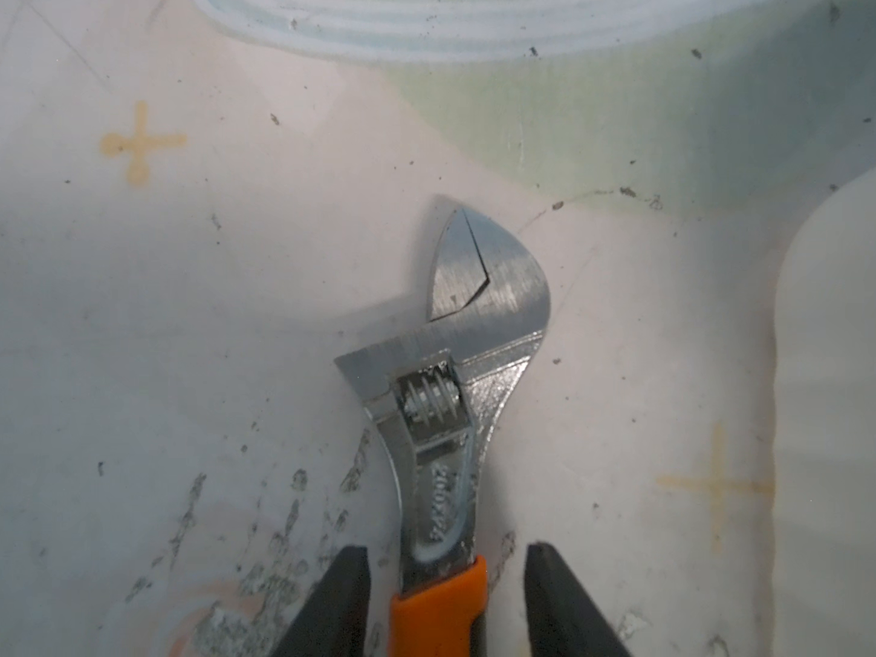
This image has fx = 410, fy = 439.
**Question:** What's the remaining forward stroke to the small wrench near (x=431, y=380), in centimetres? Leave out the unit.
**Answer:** 2.0

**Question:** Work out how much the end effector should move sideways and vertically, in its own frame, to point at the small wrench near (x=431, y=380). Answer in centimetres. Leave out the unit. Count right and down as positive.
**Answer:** -0.3, -3.0

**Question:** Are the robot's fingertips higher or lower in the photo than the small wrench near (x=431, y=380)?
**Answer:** lower

